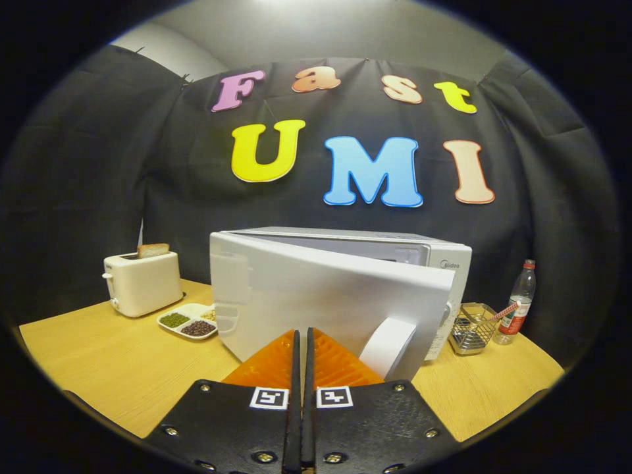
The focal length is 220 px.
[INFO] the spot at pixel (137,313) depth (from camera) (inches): 14.3
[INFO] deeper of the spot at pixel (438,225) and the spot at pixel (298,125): spot at pixel (298,125)
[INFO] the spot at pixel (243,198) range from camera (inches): 30.7
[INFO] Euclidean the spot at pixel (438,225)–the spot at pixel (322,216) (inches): 15.7
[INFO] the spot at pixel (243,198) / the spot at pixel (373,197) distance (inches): 18.7
